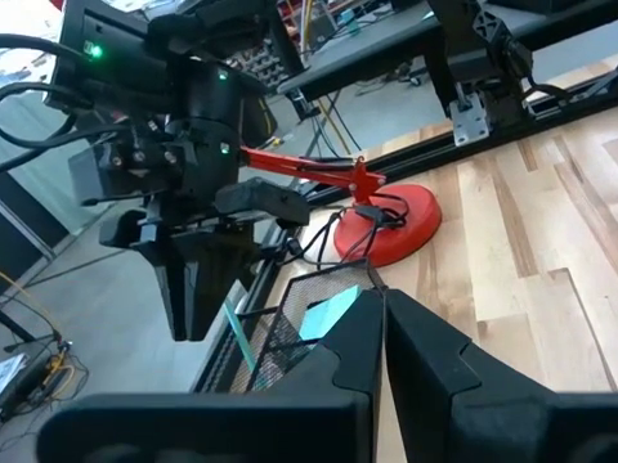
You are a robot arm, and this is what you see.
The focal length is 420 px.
Camera-to-surface at (192, 165) range?
A. 18.5 cm
B. 11.5 cm
C. 29.9 cm
D. 48.1 cm
=> C
How far back from the lens is the surface at (564, 259)?
A. 36.8 cm
B. 8.3 cm
C. 77.4 cm
D. 17.5 cm
=> A
What's the length of the vector from the surface at (399, 286) to the surface at (598, 196)?
A. 22.7 cm
B. 13.2 cm
=> A
